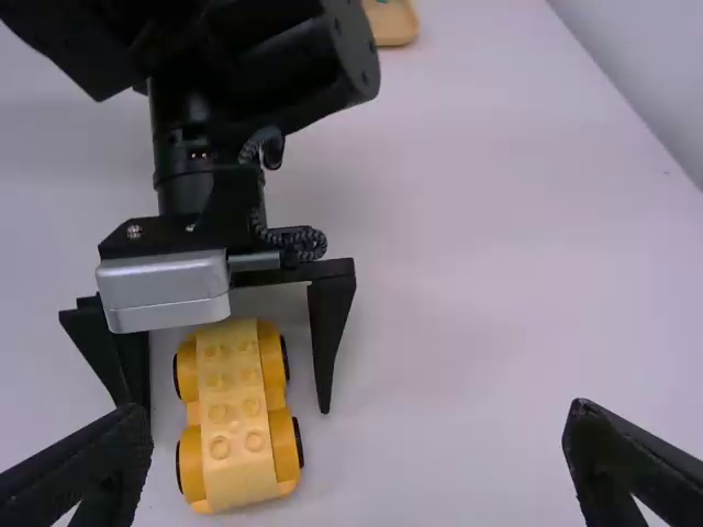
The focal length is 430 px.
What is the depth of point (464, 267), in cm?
31.5
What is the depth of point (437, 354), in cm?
27.6
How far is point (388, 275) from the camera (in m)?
0.304
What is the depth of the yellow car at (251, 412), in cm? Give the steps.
Physical span ≈ 5.1 cm
Edges: (188, 420), (289, 408)
Span in the image = √((289 − 188)² + (420 − 408)²) = 102 px
Distance from the camera = focal length × physical span ÷ span in the image = 430 × 5.1 ÷ 102 = 21.5 cm
